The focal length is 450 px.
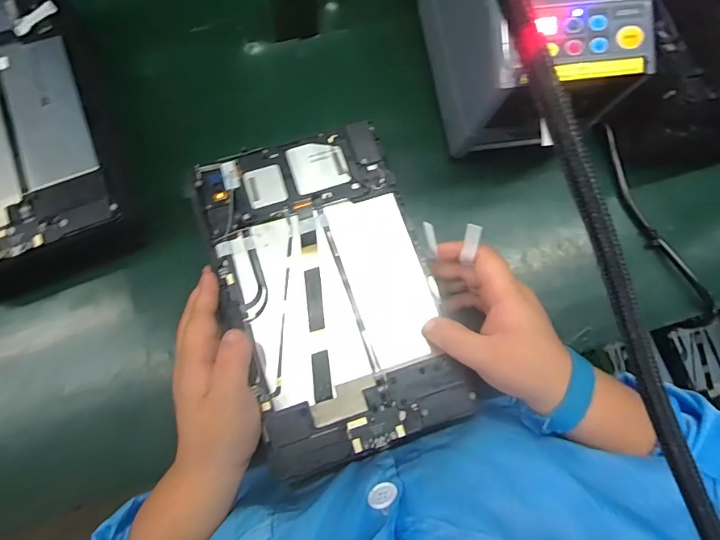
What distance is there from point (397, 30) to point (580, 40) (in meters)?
0.195

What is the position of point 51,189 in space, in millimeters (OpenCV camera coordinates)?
(-219, -57, 319)

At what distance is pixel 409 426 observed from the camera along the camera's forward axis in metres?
0.305

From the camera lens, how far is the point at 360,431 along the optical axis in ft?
0.995

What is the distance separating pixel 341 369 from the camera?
0.315 metres

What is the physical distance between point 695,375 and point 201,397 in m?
1.052

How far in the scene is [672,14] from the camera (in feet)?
1.167

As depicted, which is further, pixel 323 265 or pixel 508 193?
pixel 508 193

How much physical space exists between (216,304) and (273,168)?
11.5 cm

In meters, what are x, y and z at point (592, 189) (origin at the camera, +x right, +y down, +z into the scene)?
(0.046, -0.016, 0.089)

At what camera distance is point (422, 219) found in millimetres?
387

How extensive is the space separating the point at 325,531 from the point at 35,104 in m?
0.372

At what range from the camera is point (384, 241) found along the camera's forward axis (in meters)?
0.429

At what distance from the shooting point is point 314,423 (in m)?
0.304

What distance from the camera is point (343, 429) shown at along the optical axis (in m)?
0.305

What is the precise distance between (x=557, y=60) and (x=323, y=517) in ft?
1.049

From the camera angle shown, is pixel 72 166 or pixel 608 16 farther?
pixel 72 166

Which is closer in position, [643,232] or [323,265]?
[323,265]

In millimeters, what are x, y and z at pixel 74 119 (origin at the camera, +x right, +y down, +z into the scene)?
(-220, -116, 347)

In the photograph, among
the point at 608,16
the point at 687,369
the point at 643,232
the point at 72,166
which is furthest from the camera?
the point at 687,369

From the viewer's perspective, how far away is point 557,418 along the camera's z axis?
307 mm

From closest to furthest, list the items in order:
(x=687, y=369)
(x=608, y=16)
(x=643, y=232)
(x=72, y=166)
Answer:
(x=608, y=16) → (x=72, y=166) → (x=643, y=232) → (x=687, y=369)

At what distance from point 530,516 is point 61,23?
48.8 cm
